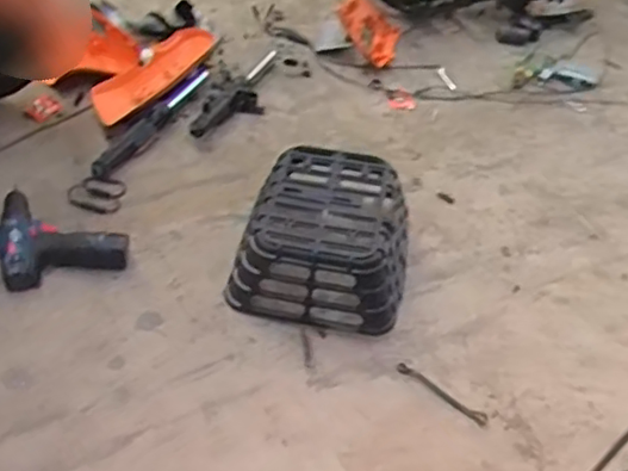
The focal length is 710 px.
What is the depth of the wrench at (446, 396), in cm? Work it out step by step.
Opposite edges: (398, 363), (487, 422)
Actual size across the line of sight: about 14.7 cm
Apparent size = sqrt((487 - 398)^2 + (422 - 363)^2) = 107 px
Distance from the camera = focal length * actual size / apparent size = 710 * 14.7 / 107 = 97.5 cm
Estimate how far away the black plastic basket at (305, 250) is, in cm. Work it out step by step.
Opposite edges: (340, 151), (307, 323)
Actual size across the line of sight: about 26.7 cm
Apparent size = sqrt((340 - 307)^2 + (323 - 151)^2) = 175 px
Distance from the camera = focal length * actual size / apparent size = 710 * 26.7 / 175 = 108.3 cm
